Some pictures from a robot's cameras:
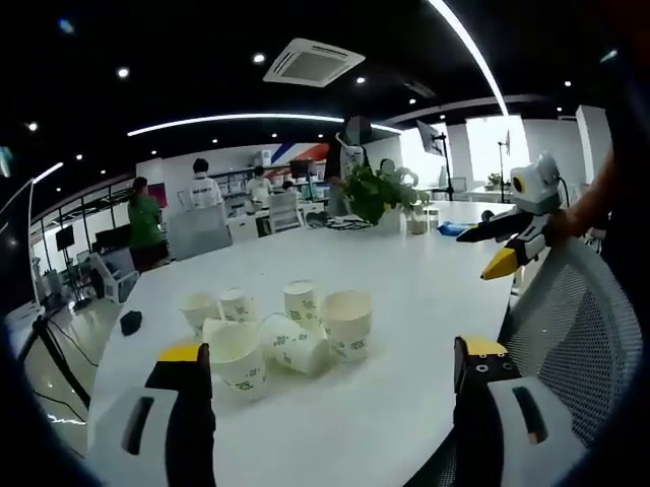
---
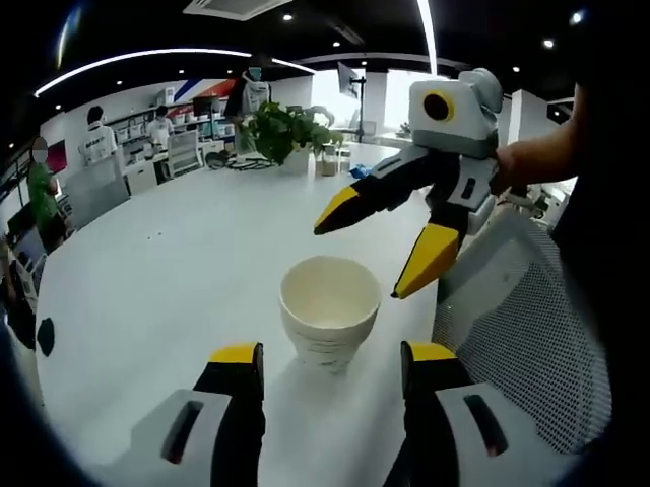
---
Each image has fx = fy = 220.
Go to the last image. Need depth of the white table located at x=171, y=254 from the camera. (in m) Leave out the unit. 0.35
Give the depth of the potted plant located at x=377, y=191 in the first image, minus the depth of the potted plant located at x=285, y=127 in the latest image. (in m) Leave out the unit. 0.16
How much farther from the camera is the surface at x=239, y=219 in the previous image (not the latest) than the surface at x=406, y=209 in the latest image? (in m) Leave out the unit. 2.18
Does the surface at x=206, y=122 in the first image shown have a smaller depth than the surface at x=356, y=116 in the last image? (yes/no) no
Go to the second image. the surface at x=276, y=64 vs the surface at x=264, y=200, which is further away surface at x=276, y=64
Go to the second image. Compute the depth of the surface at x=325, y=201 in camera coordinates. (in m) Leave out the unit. 0.59
